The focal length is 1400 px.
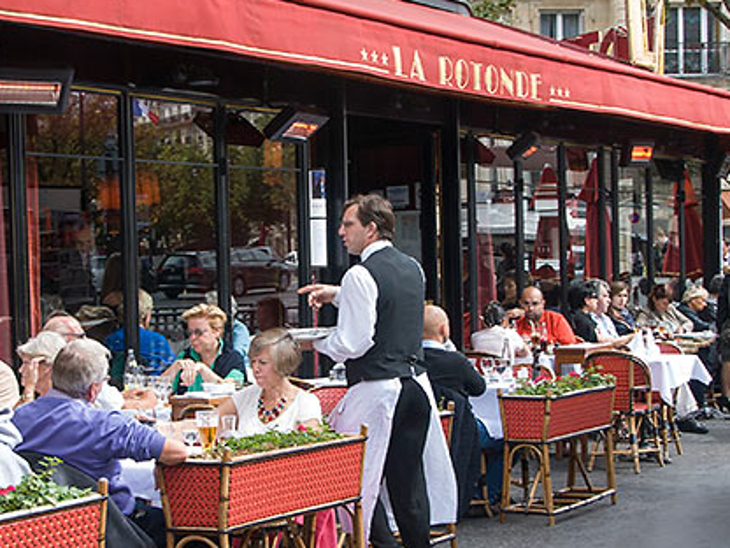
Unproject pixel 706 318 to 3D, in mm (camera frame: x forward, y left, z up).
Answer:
(16996, -4092, -539)

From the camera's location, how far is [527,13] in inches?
1720

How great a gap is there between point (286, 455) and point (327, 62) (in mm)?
3734

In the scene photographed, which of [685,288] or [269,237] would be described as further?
[685,288]

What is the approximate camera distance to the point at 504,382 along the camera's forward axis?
958 cm

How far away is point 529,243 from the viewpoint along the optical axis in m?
15.8

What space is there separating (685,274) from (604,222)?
123 inches

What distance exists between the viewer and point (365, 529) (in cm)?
690

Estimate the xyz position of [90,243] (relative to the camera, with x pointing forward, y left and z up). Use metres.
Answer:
(9.55, 1.88, 0.21)

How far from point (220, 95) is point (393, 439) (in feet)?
15.3

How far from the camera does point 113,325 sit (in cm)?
973

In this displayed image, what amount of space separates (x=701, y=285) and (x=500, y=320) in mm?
7491

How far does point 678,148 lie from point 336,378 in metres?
11.6

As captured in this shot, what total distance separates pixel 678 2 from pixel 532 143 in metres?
28.5

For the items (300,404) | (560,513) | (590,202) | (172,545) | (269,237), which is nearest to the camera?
(172,545)

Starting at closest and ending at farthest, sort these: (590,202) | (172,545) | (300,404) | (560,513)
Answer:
(172,545) < (300,404) < (560,513) < (590,202)

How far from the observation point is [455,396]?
8.33 metres

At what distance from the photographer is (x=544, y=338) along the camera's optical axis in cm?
1236

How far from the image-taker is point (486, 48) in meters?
10.6

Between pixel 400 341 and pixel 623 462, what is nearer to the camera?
pixel 400 341

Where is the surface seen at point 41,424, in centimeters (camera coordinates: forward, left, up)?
(553, 129, -60)

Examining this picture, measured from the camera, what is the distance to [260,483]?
5.57 m

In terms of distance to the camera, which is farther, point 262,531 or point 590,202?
point 590,202
